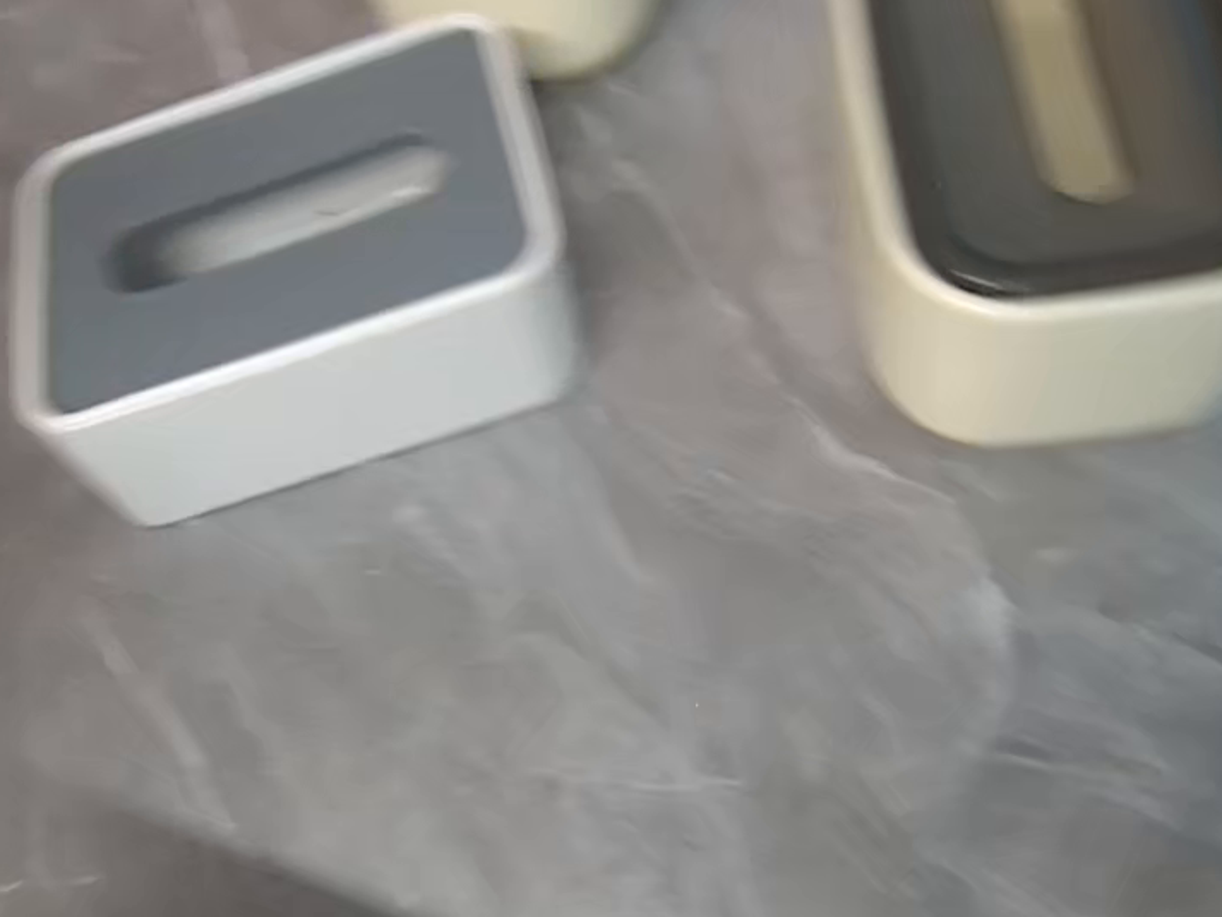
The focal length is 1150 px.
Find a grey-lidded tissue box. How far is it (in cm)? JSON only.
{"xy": [287, 299], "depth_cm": 37.0}
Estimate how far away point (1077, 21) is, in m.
0.351
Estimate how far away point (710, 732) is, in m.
0.347
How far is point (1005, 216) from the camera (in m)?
0.320
